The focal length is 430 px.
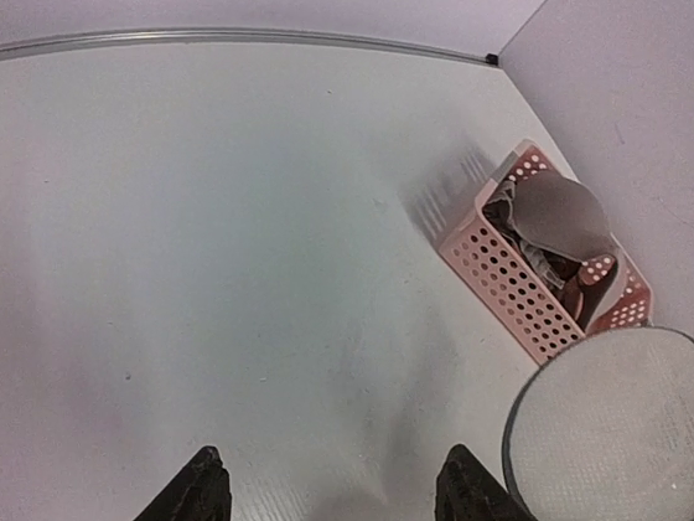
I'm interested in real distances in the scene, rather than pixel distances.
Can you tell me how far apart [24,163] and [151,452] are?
0.899 feet

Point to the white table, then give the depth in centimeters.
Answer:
(201, 271), 33.4 centimeters

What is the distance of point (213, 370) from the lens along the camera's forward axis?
11.95 inches

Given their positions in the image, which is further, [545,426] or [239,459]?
[239,459]

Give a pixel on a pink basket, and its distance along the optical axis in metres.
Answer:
(507, 273), 0.403 metres

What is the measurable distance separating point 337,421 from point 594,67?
754 millimetres

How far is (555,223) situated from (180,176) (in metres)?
0.386

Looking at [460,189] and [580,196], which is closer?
[580,196]

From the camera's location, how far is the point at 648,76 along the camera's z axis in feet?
1.855

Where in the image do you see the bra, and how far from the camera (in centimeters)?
(560, 215), 42.5 centimeters

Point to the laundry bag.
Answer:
(622, 438)

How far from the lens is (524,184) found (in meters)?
0.464

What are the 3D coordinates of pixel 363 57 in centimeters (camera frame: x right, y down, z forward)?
(2.5, -29.6, 57.3)

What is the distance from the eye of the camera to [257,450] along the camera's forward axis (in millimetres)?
290

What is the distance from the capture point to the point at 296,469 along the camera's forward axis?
0.295 meters

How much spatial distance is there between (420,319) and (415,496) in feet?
0.551

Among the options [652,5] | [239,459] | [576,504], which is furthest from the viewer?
[652,5]

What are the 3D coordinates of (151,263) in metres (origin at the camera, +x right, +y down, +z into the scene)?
(-0.157, 0.003, 0.318)

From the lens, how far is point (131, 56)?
15.77 inches

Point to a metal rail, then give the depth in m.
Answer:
(201,37), 0.473 m

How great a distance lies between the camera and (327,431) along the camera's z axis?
319mm

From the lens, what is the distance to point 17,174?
0.292 m
